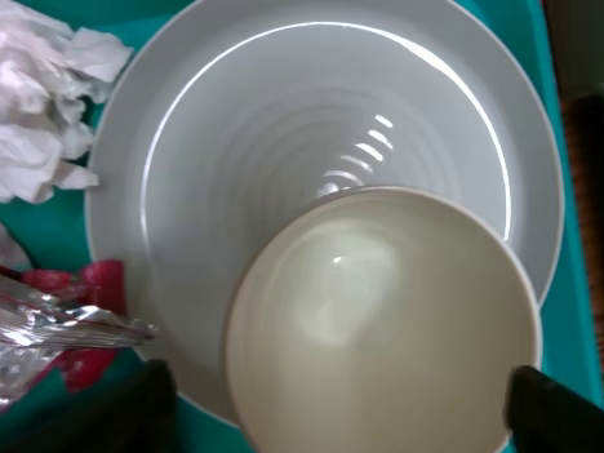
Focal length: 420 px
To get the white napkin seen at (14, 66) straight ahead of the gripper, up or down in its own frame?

up

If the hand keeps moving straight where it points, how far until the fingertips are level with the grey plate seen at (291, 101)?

11.5 centimetres

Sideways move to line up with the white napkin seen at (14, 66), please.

11.1 centimetres to the left

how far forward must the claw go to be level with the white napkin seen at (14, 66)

8.2 centimetres

